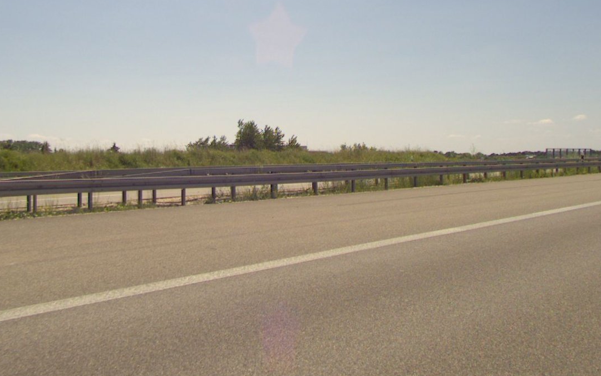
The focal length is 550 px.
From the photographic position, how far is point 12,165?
980 inches

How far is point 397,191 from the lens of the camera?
18.4 meters

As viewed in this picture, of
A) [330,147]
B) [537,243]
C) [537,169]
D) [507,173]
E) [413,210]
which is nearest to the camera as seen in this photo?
[537,243]

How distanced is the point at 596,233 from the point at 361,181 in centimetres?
1201

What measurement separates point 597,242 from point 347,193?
29.8 ft

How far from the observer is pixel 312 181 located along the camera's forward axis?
19.1 m

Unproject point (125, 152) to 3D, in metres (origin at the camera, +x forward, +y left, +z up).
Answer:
(30.01, 9.81, 1.90)

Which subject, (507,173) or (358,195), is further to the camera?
(507,173)

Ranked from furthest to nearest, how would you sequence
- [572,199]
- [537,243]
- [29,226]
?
[572,199] → [29,226] → [537,243]

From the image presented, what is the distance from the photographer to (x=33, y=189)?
11492 millimetres

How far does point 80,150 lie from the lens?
92.8 feet

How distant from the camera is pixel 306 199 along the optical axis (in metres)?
15.6

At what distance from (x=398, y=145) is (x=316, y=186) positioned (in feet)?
106

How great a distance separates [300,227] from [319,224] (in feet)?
2.01

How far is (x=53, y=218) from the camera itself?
10.8m

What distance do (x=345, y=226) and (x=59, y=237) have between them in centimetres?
504

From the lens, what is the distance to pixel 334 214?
1222cm

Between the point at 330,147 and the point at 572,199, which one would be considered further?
the point at 330,147

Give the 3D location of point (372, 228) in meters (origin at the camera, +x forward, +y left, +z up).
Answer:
(10.16, -1.26, -0.68)

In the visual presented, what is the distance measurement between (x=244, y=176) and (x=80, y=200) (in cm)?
458

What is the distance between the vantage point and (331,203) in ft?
47.4

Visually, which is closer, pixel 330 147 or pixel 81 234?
pixel 81 234

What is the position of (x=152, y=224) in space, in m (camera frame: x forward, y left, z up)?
(10.19, 2.77, -0.66)
